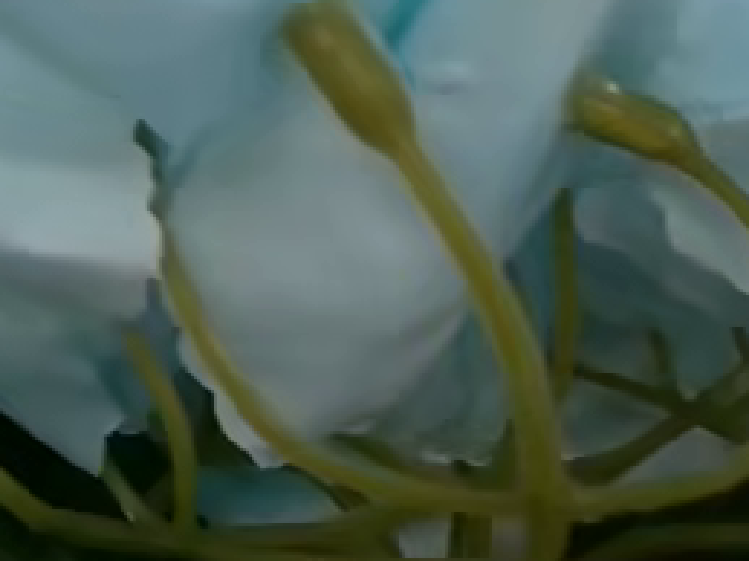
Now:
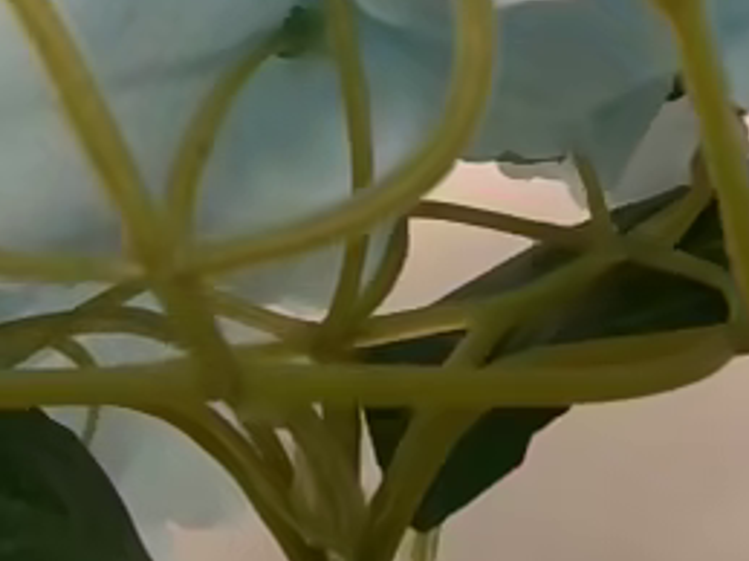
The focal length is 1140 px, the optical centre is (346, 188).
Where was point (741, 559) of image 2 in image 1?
out of view
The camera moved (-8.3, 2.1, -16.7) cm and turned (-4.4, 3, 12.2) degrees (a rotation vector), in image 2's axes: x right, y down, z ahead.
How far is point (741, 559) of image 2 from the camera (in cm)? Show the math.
In image 1: out of view, so can't triangulate
Depth by eye ≈ 30.4 cm
